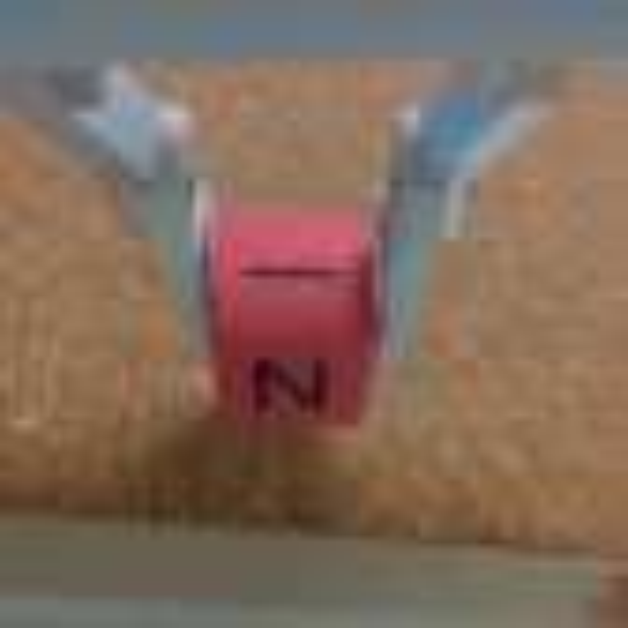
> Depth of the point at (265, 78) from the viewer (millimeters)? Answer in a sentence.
That's 363 mm.
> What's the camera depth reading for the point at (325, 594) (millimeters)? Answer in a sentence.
Its depth is about 222 mm.
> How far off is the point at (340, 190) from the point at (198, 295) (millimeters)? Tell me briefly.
135 mm or so.
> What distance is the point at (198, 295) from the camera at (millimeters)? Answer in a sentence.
The camera is 191 mm from the point at (198, 295).
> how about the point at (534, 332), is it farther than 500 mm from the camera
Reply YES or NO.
NO
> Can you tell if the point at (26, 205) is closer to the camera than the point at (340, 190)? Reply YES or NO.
YES
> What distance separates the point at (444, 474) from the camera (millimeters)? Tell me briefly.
About 223 mm from the camera.
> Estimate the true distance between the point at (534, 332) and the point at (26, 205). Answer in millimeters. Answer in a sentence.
I'd say 179 mm.
